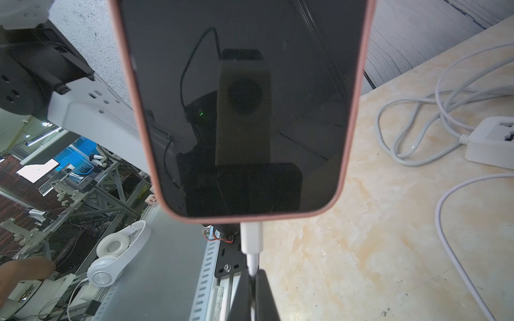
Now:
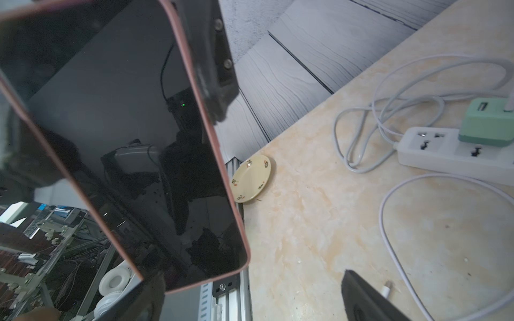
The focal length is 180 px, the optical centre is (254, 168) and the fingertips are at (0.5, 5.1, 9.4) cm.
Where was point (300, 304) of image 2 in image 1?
[321, 301]
